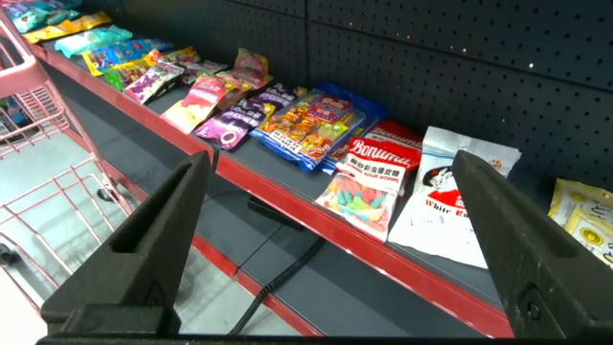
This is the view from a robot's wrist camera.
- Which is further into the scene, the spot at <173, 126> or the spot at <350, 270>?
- the spot at <350, 270>
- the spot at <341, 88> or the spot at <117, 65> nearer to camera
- the spot at <341, 88>
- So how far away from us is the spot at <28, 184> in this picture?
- about 1.264 metres
